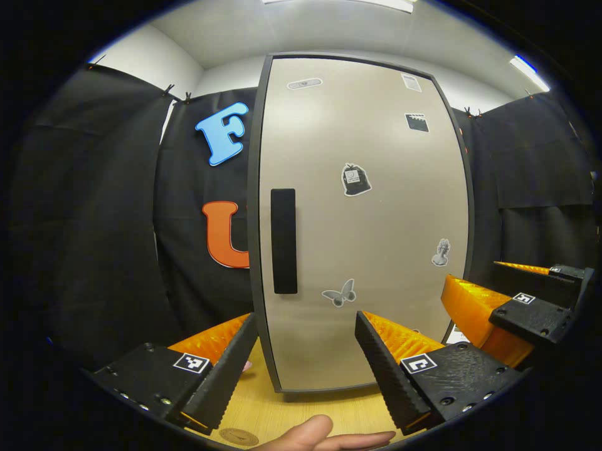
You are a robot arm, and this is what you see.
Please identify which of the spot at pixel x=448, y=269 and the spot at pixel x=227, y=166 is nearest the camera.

The spot at pixel x=448, y=269

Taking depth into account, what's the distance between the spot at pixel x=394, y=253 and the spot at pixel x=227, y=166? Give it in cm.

Around 72.8 centimeters

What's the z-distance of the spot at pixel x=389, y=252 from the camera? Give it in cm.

Around 22.7 centimeters

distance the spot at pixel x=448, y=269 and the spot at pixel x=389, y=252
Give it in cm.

Around 11.0 centimeters

